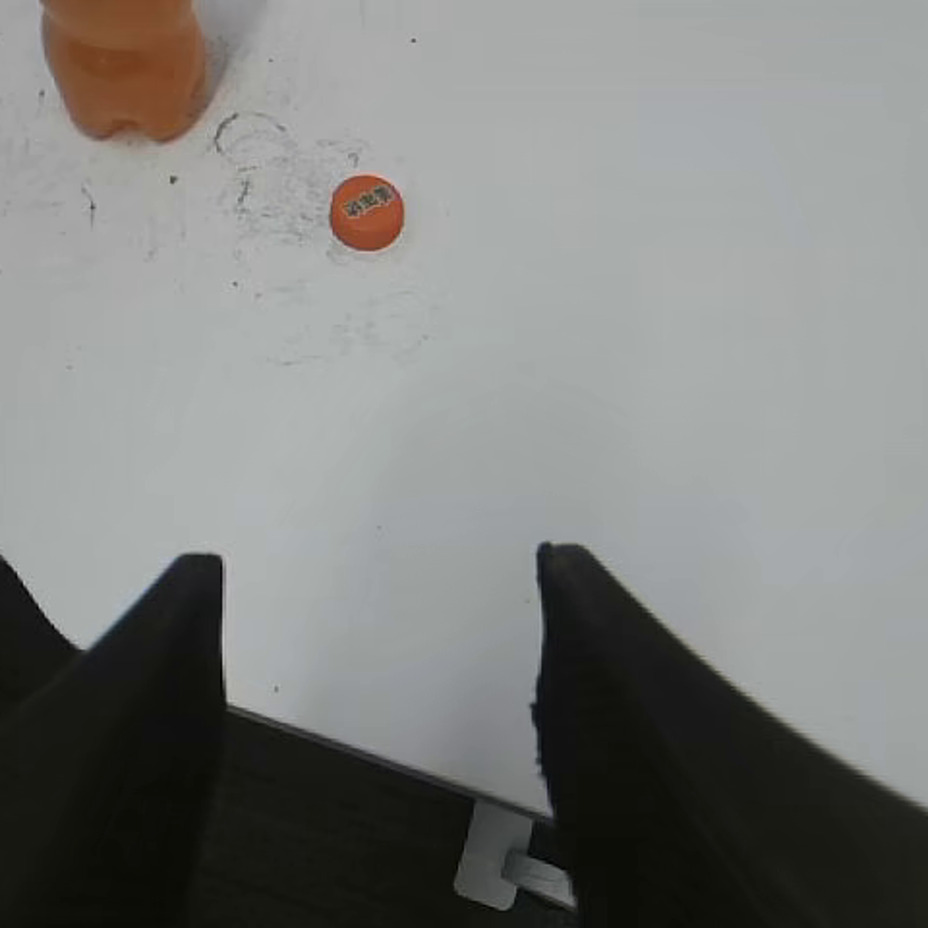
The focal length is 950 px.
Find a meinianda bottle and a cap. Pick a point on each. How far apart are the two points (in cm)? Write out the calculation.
Meinianda bottle: pixel (124, 66), depth ≈ 34.8 cm
Cap: pixel (368, 211), depth ≈ 36.8 cm
Offset in the image plane ≈ 10.0 cm
Depth offset = 36.8 − 34.8 = 2.0 cm
Total distance = √(offset in the image plane² + depth offset²) = √(10.0² + 2.0²) = 10.2 cm
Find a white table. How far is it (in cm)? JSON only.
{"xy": [739, 290], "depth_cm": 38.4}
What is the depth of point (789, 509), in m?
0.344
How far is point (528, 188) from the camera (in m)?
0.396
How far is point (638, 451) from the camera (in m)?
0.348
